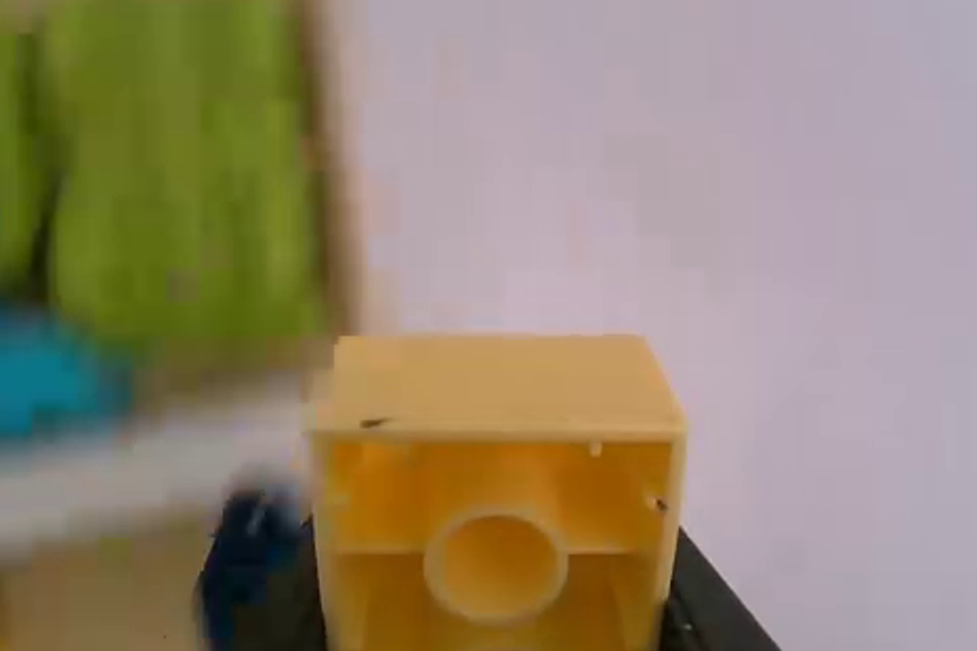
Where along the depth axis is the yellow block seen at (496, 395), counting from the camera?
7.5cm
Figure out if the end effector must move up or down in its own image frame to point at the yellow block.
up
